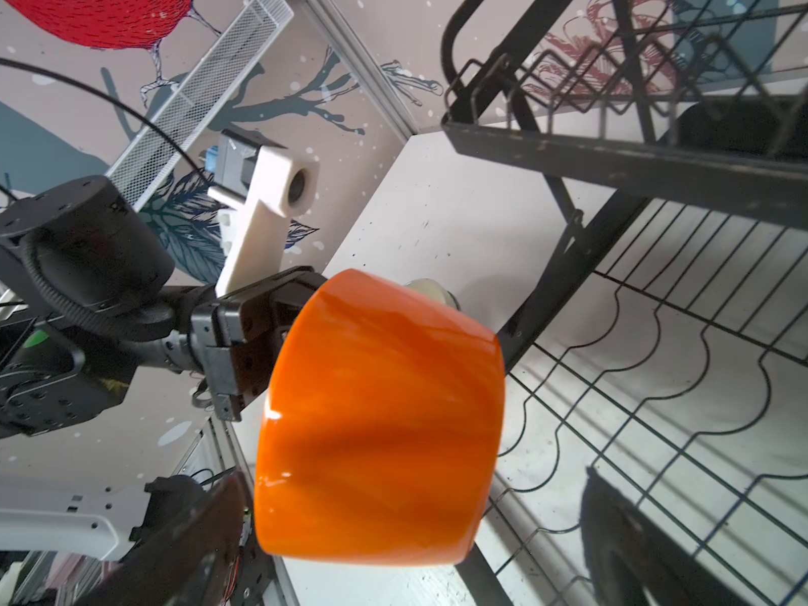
how far till the fingertips are even with the dish rack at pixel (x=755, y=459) 8.7 cm
how far is the orange bowl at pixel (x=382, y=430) away from the gripper tips 1.9 cm
Where does the dish rack sit laterally compared with the fingertips? 22.2 cm to the right
